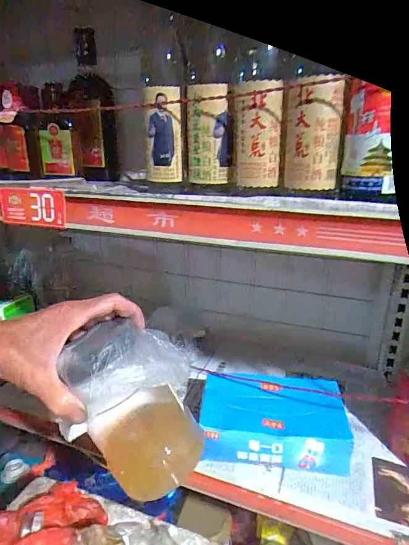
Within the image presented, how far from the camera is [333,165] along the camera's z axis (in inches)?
16.15

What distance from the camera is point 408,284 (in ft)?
1.87

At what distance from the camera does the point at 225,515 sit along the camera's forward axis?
2.052ft

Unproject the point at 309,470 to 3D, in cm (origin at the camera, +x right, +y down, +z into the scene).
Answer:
(12.9, 24.5, 45.4)

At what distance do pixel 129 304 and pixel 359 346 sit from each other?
18.38 inches

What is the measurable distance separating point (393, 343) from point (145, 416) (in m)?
0.43

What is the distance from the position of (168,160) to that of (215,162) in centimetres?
7.2

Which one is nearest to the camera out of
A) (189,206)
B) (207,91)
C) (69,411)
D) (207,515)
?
(69,411)

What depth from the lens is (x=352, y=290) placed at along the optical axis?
632 mm

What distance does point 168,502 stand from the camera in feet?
2.11

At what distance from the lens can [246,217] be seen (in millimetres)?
336

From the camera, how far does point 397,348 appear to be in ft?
1.98

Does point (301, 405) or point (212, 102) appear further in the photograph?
point (301, 405)

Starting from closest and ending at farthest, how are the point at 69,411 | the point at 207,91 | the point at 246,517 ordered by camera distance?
the point at 69,411 → the point at 207,91 → the point at 246,517

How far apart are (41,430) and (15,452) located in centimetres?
38.7

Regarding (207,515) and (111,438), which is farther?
(207,515)

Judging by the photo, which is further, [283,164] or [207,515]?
[207,515]

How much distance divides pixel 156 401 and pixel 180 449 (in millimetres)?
68

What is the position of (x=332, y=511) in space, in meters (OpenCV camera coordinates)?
(0.143, 0.268, 0.413)

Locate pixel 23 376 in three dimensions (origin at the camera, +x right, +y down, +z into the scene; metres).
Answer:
(-0.148, 0.085, 0.301)

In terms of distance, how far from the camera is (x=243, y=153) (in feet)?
1.44

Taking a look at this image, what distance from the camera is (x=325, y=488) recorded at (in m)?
0.45

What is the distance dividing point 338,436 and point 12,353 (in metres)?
0.38
